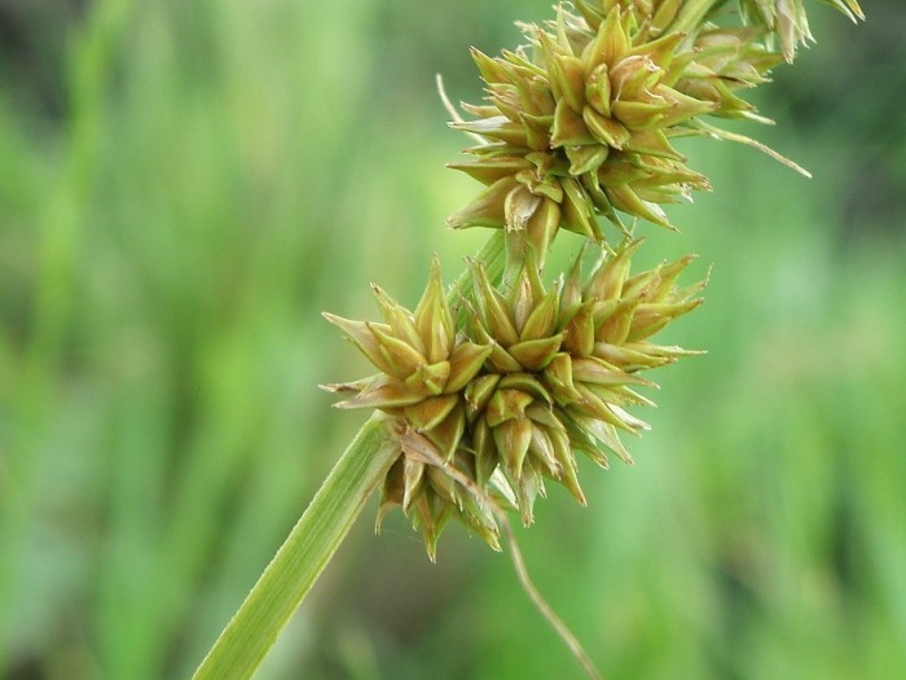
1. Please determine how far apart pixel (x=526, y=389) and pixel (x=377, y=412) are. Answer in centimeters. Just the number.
0.8
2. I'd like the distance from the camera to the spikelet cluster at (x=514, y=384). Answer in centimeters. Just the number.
9.4
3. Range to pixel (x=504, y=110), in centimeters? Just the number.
9.5
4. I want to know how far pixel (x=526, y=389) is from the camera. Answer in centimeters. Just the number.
9.5
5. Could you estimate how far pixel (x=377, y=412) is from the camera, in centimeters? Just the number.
9.4
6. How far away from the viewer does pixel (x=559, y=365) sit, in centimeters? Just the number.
9.4
